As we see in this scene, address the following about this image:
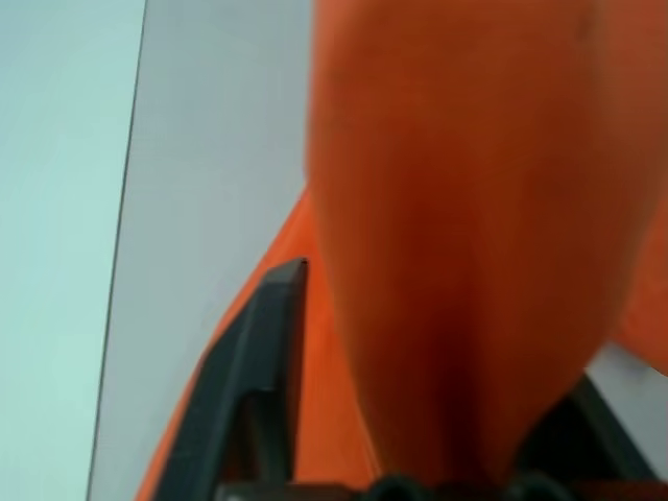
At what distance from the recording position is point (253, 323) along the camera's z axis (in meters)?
0.072

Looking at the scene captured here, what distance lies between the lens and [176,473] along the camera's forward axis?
0.197 feet

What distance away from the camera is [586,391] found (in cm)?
6.8

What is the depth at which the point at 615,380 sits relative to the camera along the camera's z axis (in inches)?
6.57

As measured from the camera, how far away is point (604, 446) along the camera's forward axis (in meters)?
0.063

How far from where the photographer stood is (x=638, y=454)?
63 mm

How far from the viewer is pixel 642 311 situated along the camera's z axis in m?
0.172
